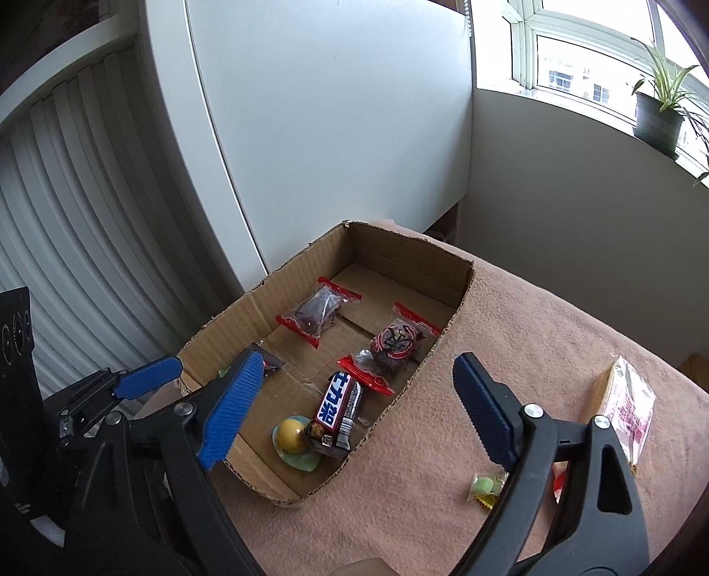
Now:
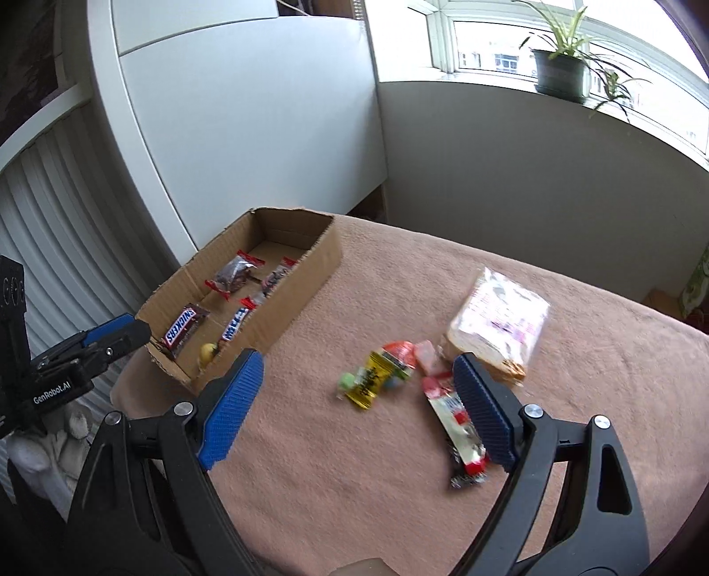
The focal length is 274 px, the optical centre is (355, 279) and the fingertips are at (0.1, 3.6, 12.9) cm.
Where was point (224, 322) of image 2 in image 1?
[307, 381]
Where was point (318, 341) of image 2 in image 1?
[443, 428]
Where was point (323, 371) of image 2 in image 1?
[449, 468]
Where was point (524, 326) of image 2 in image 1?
[641, 424]
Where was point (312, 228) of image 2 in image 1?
[435, 267]
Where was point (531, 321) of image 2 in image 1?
[645, 418]
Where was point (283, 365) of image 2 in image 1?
[400, 459]
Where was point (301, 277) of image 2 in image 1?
[440, 349]
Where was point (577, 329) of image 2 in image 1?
[663, 418]
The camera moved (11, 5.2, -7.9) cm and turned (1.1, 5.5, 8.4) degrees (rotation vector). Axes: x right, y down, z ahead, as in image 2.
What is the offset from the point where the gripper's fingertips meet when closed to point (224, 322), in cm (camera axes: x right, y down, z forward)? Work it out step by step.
Same point in image 1: (307, 381)
Lens distortion: small
Without the rotation = (307, 381) rotated by (-1.1, -5.5, -8.4) degrees = (295, 397)
Disparity in y = 397 - 322 = 75 px
Pixels from centre = 397 - 279 = 118 px
Depth = (focal length × move down - pixels from centre × move ahead) / disparity = (274 × 5.2 - 118 × (-7.9)) / 75 = (1424.8 - (-932.2)) / 75 = 2357 / 75 = 31.4 cm
Right of the camera ≈ -16.6 cm
Down from the camera ≈ 5.4 cm
Offset = (right, down, depth) - fingertips = (-16.6, 5.4, 31.4) - (0.1, 3.6, 12.9) = (-16.7, 1.8, 18.5) cm
Between the fingers? no
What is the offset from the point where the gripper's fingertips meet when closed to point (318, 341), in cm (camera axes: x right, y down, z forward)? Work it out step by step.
Same point in image 1: (443, 428)
Lens distortion: too large to triangulate
Depth ≈ 27.7 cm
Right of the camera ≈ -3.9 cm
Down from the camera ≈ 6.4 cm
Offset = (right, down, depth) - fingertips = (-3.9, 6.4, 27.7) - (0.1, 3.6, 12.9) = (-4.0, 2.8, 14.8) cm
Between the fingers? no
